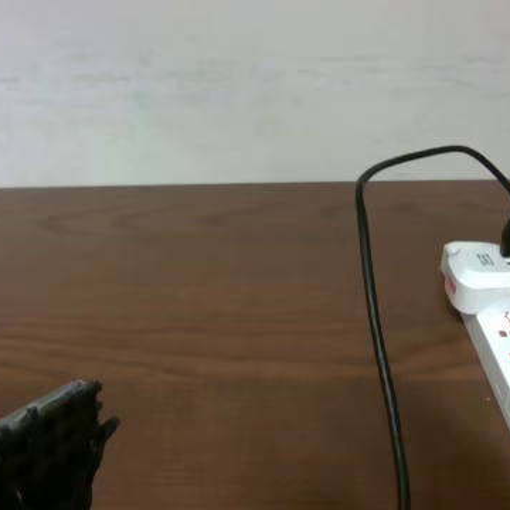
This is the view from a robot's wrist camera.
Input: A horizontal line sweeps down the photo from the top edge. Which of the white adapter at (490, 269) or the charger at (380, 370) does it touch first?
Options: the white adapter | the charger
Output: the white adapter
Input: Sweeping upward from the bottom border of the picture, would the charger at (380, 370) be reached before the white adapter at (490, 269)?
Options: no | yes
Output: yes
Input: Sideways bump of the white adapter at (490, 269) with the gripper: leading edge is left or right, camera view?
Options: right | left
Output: right
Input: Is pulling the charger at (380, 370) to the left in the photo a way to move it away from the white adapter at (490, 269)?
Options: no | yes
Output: yes
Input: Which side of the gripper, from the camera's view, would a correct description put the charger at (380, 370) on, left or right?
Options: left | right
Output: right
